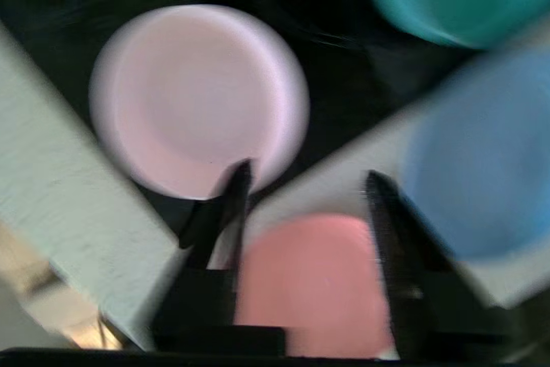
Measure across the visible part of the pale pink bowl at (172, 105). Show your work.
Actual size ~ 17.9 cm
Edge pixels: (93, 119), (305, 82)
Apparent size = sqrt((305 - 93)**2 + (119 - 82)**2) = 215 px
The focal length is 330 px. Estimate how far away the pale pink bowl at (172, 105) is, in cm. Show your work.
Depth = focal length * actual size / apparent size = 330 * 17.9 / 215 = 27.5 cm
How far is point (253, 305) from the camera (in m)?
0.328
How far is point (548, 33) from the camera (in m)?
0.296
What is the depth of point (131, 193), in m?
0.300
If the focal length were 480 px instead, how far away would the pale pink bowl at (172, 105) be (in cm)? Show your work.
Depth = focal length * actual size / apparent size = 480 * 17.9 / 215 = 40.0 cm
